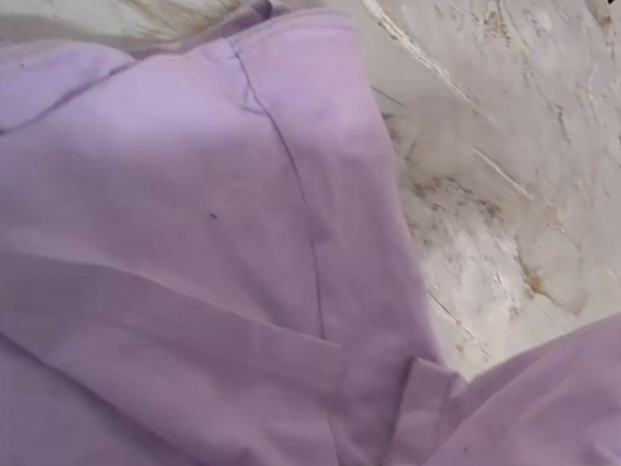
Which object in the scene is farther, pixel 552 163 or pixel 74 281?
pixel 552 163

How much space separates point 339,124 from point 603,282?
0.289 meters

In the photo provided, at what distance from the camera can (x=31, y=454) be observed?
0.647 ft

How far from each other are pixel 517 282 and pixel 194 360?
0.244 metres

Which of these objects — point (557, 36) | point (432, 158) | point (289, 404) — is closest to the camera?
point (289, 404)

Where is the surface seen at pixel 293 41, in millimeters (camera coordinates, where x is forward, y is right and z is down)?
(294, -7, -87)

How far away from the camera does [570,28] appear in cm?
52.5

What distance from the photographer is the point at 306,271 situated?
27.1cm

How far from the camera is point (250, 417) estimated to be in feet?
0.775

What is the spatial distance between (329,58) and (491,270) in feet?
0.551

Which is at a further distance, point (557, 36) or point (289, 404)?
point (557, 36)

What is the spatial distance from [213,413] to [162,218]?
7.6cm

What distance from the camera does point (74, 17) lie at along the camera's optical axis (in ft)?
0.837

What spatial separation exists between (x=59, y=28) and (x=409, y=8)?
22.7 centimetres

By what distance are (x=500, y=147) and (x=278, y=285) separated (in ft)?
0.747

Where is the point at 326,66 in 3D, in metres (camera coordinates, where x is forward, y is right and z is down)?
(0.302, 0.010, -0.078)

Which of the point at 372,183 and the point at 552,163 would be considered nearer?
the point at 372,183

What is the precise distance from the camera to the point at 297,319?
26.3 centimetres

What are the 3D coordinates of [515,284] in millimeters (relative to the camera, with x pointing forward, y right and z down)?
(383, 143, 34)

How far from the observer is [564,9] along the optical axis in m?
0.528

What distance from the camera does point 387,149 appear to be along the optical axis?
0.316 meters

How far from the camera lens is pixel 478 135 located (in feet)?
1.309

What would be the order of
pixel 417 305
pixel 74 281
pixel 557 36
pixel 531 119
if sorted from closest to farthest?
pixel 74 281 → pixel 417 305 → pixel 531 119 → pixel 557 36
